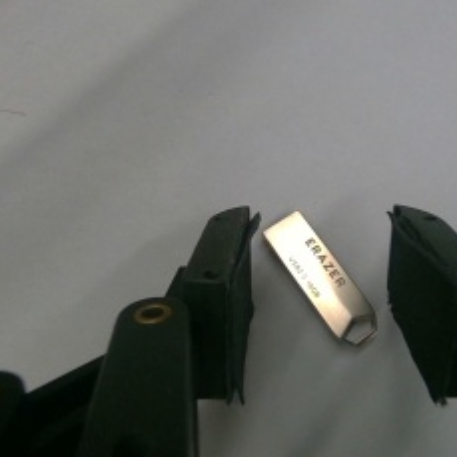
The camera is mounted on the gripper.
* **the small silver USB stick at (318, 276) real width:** 1 centimetre
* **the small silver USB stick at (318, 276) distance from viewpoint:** 11 centimetres
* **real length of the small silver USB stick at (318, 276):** 4 centimetres
